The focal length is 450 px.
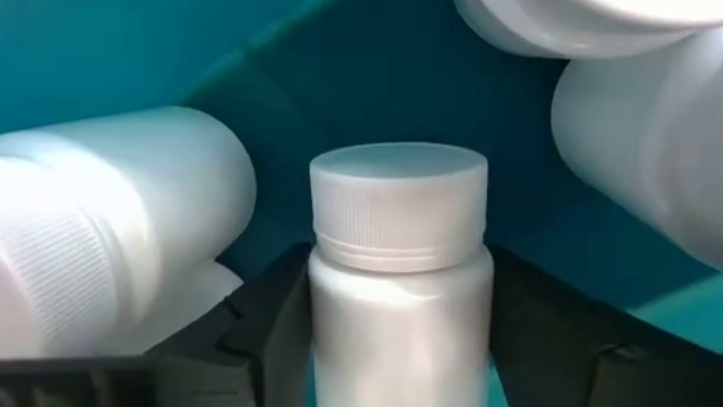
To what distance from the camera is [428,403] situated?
0.282 ft

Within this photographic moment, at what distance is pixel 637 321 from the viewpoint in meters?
0.069

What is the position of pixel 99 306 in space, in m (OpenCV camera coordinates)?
(-0.041, 0.016, 0.072)

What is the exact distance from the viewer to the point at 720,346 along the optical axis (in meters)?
0.118

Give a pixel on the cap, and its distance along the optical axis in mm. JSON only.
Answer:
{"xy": [398, 193], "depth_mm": 76}

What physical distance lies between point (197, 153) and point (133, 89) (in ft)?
0.112

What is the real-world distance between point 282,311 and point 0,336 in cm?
3.8

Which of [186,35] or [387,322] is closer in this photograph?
[387,322]

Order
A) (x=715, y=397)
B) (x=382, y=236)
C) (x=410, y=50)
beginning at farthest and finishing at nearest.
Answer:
(x=410, y=50) > (x=382, y=236) > (x=715, y=397)

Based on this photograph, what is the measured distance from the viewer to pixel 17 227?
6.4 cm

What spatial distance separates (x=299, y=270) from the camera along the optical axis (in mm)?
88

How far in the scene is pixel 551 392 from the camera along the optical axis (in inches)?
2.91

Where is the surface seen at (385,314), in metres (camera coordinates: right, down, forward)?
(0.004, 0.020, 0.081)

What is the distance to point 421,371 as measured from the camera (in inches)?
3.31

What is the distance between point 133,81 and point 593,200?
4.72 inches

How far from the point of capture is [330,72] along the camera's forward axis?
0.109 metres

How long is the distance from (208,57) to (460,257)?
7.7 centimetres

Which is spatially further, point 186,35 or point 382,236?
point 186,35
